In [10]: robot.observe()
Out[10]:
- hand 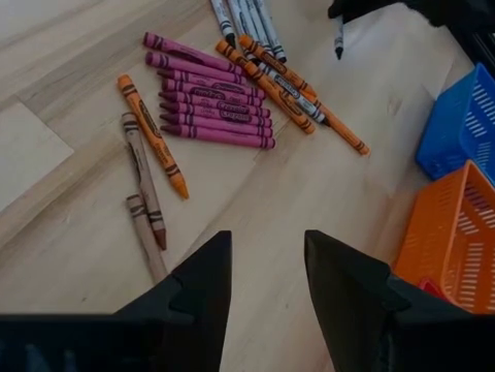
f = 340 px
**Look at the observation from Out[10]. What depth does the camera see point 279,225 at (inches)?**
About 10.4 in.

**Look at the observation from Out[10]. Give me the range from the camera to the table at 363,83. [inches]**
Roughly 14.6 in.

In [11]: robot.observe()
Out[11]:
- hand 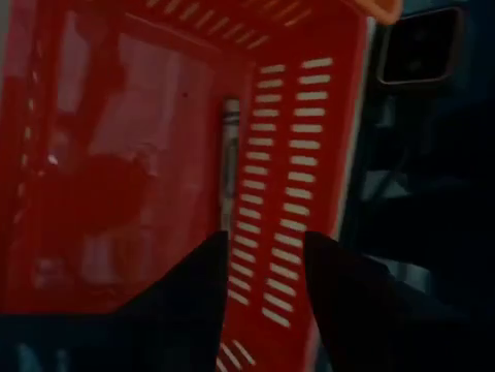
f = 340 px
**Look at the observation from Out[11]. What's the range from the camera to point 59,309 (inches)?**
5.2 in from the camera.

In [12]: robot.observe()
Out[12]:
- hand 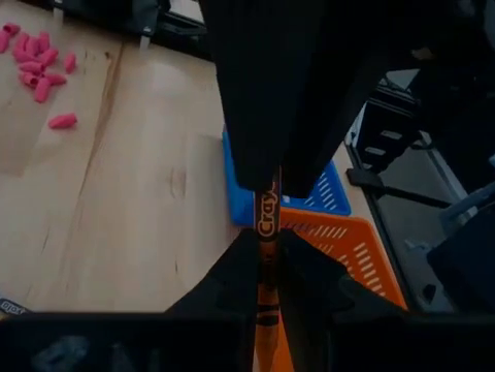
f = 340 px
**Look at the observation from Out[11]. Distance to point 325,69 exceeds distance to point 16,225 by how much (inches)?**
Roughly 0.9 in farther from the camera.

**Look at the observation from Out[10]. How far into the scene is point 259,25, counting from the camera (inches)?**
Its depth is about 11.8 in.

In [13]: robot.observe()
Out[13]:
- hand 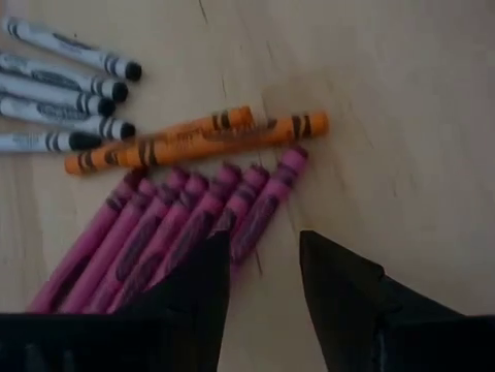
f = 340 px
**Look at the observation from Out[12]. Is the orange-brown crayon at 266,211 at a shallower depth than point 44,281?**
yes

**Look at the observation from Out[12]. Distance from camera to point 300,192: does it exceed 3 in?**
yes

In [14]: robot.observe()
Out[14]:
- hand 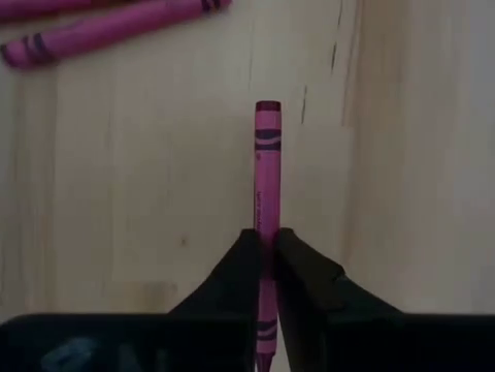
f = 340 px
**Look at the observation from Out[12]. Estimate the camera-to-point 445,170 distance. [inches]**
Close to 97.9 in.

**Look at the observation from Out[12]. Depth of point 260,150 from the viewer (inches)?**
Maybe 3.9 in.

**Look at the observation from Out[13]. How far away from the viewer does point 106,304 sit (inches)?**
Roughly 5.0 in from the viewpoint.

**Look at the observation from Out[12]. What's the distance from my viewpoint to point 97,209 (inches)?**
Roughly 11.1 in.

